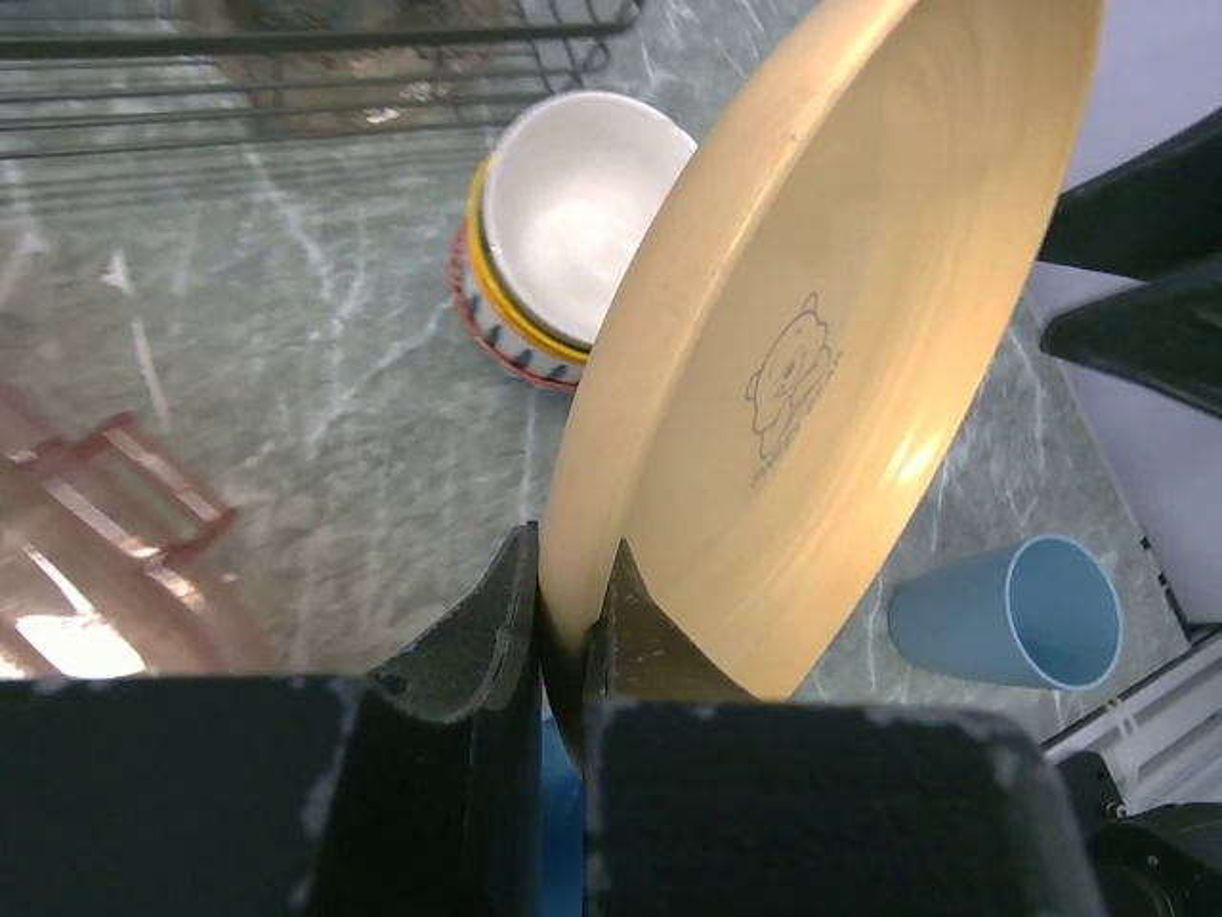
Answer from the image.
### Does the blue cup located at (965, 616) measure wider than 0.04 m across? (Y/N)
Y

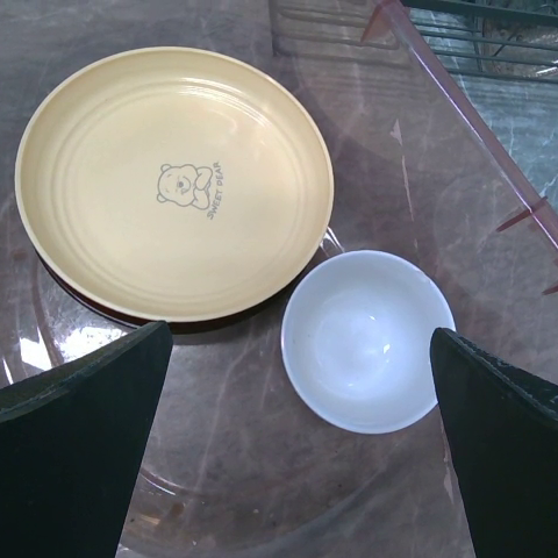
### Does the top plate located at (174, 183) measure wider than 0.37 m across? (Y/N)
N

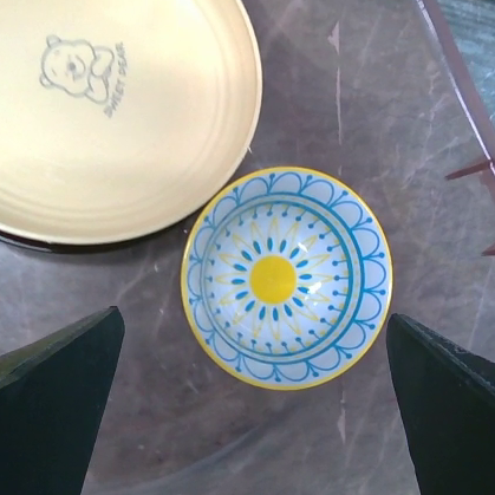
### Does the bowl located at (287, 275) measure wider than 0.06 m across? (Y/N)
Y

